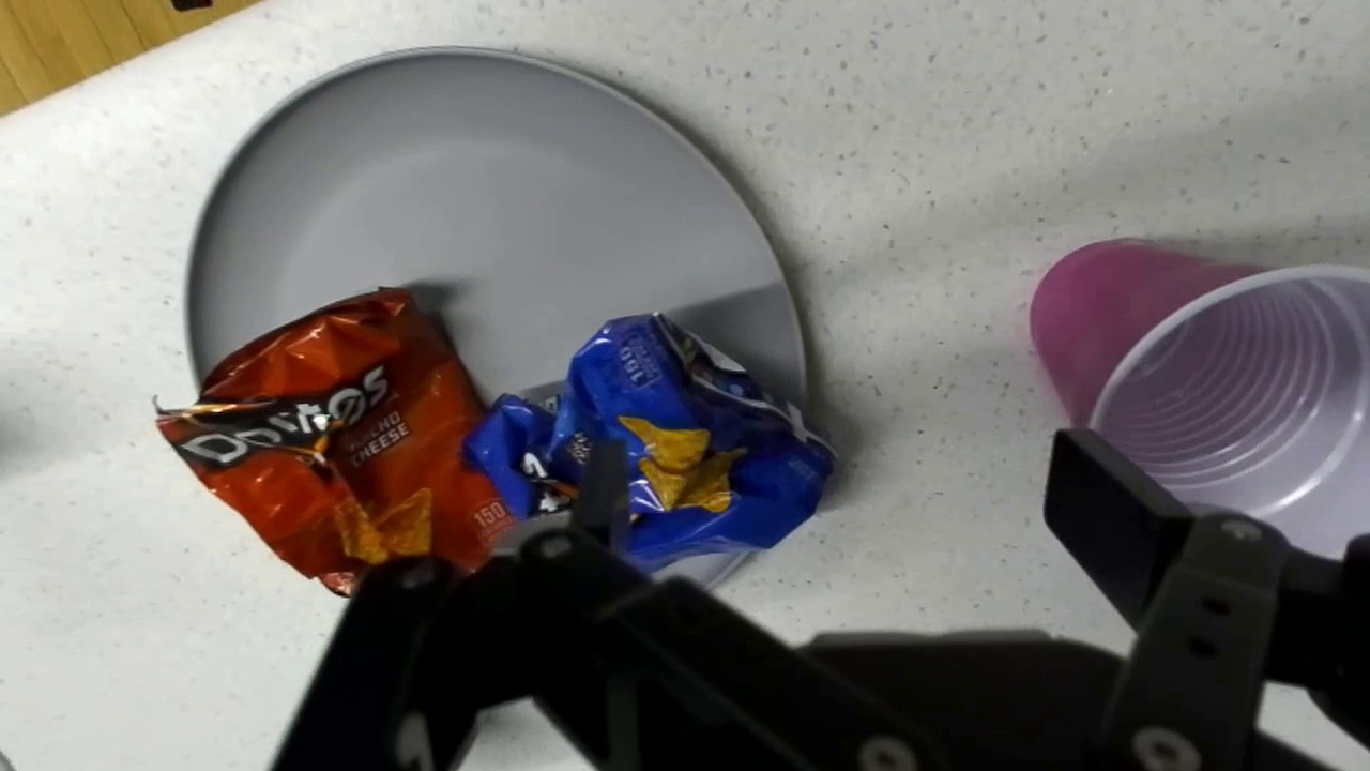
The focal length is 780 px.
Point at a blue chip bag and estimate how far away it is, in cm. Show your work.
Location: (730, 458)
Edges: (563, 393), (770, 546)
Size in the image = sqrt((770 - 563)^2 + (546 - 393)^2) = 257 px
Actual size ≈ 10.0 cm
Distance from the camera = focal length * actual size / size in the image = 780 * 10.0 / 257 = 30.4 cm
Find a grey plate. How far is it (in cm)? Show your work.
Location: (458, 175)
Edges: (203, 217), (759, 228)
Size in the image = sqrt((759 - 203)^2 + (228 - 217)^2) = 556 px
Actual size ≈ 22.4 cm
Distance from the camera = focal length * actual size / size in the image = 780 * 22.4 / 556 = 31.4 cm
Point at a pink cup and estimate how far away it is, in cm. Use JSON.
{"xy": [1205, 354], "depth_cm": 28.1}
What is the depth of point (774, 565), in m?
0.365
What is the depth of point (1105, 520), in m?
0.138
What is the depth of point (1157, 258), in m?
0.241
